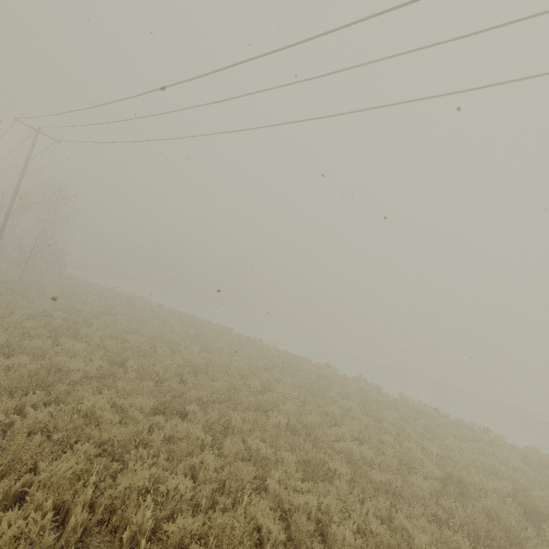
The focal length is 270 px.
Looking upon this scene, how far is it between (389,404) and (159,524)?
11267 mm

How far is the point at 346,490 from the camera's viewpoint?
5707 mm

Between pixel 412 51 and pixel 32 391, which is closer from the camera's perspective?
pixel 32 391

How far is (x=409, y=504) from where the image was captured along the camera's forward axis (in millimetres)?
6051

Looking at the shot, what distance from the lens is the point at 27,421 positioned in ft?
16.9

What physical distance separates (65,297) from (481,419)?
29387mm

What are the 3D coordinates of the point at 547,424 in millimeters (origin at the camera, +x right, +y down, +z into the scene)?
(21384, 11716, 21484)

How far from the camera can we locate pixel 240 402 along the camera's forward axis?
913 centimetres

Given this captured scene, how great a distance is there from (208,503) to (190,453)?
104 cm

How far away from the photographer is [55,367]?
7645 mm

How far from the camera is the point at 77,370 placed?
321 inches

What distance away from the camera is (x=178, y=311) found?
28484 millimetres

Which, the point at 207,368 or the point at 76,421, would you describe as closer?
the point at 76,421

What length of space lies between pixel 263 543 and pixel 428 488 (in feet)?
16.1

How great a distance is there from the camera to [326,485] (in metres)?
5.44

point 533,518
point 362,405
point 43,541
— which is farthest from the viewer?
point 362,405

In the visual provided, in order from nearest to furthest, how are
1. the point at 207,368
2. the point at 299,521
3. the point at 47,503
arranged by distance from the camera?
the point at 47,503 → the point at 299,521 → the point at 207,368

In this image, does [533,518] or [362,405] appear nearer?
[533,518]

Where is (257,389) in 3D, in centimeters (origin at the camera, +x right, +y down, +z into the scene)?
(-65, 450, 1071)

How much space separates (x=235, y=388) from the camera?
10148mm
